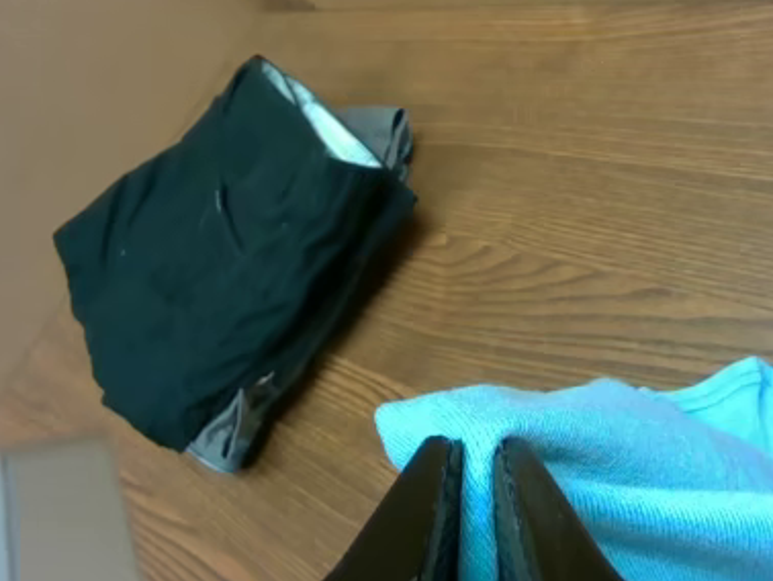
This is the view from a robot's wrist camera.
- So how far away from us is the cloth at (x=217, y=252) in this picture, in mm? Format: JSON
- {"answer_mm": 499}
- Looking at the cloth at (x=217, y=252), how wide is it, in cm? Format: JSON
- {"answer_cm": 26.5}
